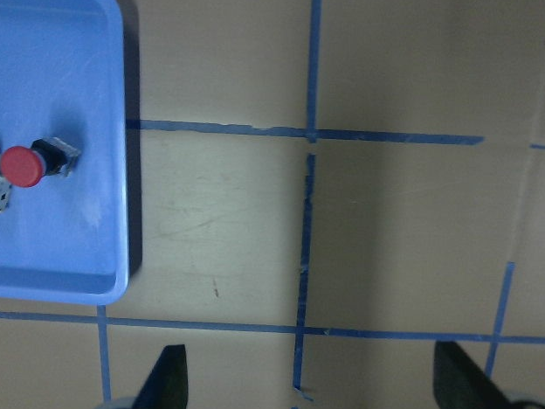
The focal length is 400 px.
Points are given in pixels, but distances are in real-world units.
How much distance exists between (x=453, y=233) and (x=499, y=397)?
379 millimetres

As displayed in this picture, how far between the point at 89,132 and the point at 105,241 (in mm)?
123

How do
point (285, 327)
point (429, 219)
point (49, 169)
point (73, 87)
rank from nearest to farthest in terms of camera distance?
1. point (49, 169)
2. point (73, 87)
3. point (429, 219)
4. point (285, 327)

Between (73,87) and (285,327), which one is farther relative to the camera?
(285,327)

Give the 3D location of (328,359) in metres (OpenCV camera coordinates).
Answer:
(0.070, 0.193, 0.504)

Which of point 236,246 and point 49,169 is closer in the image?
point 49,169

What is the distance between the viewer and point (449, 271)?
0.472 m

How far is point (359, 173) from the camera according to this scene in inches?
17.43

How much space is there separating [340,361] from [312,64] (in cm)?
35.3

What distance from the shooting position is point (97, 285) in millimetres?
460

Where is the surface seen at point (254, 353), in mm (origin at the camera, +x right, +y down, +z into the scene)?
(-22, 185, 502)

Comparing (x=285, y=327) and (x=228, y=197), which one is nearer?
(x=228, y=197)

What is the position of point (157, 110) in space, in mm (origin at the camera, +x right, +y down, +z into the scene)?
(-121, -99, 427)

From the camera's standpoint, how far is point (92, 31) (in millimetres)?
406

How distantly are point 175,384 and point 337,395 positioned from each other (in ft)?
1.454

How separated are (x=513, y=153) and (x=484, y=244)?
0.106 m

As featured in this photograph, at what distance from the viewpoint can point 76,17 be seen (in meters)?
0.403

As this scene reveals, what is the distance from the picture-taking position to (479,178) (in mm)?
443

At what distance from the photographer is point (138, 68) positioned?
0.417m

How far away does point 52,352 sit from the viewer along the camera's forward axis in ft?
1.653

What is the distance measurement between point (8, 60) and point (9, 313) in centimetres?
29.3

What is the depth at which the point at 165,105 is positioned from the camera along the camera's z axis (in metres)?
0.426

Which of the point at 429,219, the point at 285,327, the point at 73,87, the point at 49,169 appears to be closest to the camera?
the point at 49,169
